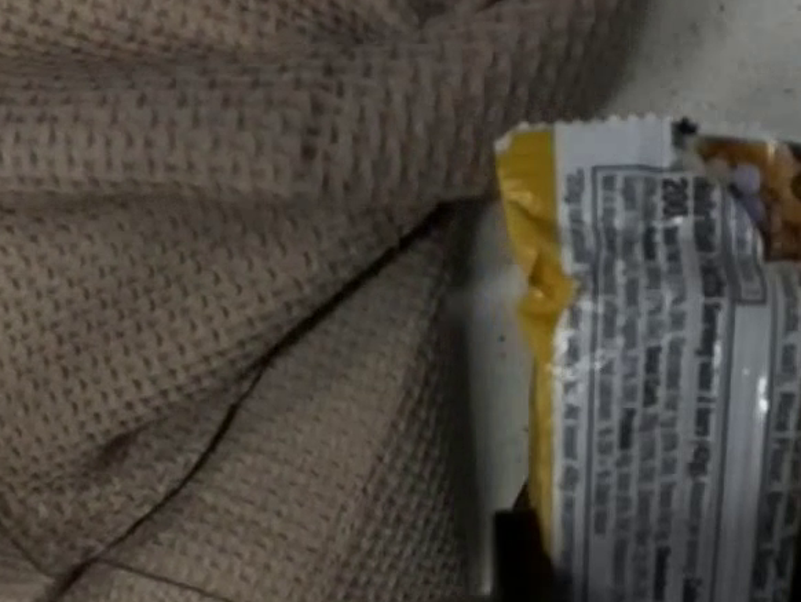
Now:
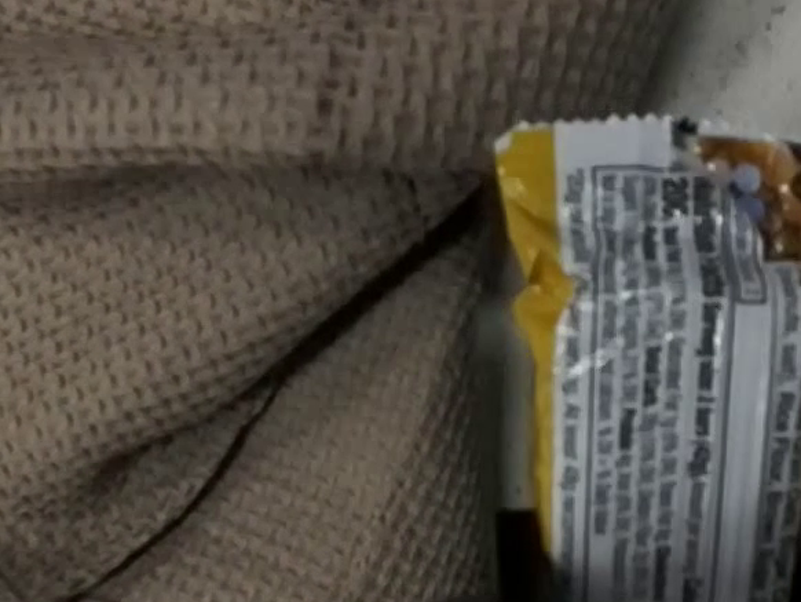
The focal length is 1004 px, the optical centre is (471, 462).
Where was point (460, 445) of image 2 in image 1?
[433, 421]
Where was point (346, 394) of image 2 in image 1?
[327, 374]
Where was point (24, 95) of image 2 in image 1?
[22, 126]
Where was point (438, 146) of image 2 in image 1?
[412, 185]
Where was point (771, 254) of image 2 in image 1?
moved
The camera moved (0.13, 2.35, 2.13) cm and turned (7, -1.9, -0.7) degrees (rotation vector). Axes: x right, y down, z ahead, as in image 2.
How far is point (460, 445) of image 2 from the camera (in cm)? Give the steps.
In image 1: (433, 421)
Lens distortion: small
Corrected for the turn = (433, 421) rotated by (-7, 1.9, 0.7) degrees = (466, 544)
Disparity in y = 544 - 445 = 99 px
Pixels from centre = 544 - 462 = 82 px
Depth = (focal length * move down - pixels from centre * move ahead) / disparity = (1004 * 2.35 - 82 * 2.13) / 99 = (2359.4 - 174.66) / 99 = 2184.74 / 99 = 22.1 cm
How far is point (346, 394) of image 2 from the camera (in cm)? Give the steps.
In image 1: (327, 374)
Lens distortion: small
Corrected for the turn = (327, 374) rotated by (-7, 1.9, 0.7) degrees = (362, 495)
Disparity in y = 495 - 394 = 101 px
Pixels from centre = 495 - 462 = 33 px
Depth = (focal length * move down - pixels from centre * move ahead) / disparity = (1004 * 2.35 - 33 * 2.13) / 101 = (2359.4 - 70.29) / 101 = 2289.11 / 101 = 22.7 cm
